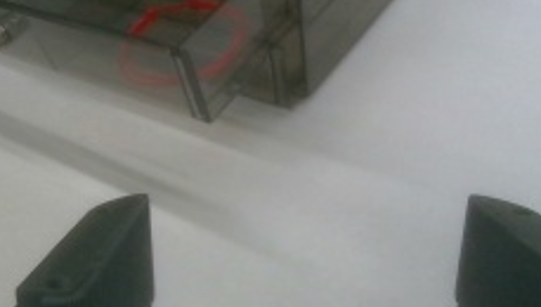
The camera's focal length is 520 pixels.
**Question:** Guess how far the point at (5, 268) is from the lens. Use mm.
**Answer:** It's roughly 189mm from the lens.

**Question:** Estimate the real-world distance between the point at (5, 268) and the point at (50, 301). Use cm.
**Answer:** Approximately 14.8cm.

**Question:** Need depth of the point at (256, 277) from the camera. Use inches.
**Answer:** 6.8in.

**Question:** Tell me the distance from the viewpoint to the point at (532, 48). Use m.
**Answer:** 0.243m.

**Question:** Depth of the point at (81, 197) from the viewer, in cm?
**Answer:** The camera is 21.0cm from the point at (81, 197).

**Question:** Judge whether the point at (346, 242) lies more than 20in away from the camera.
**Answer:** Nope.

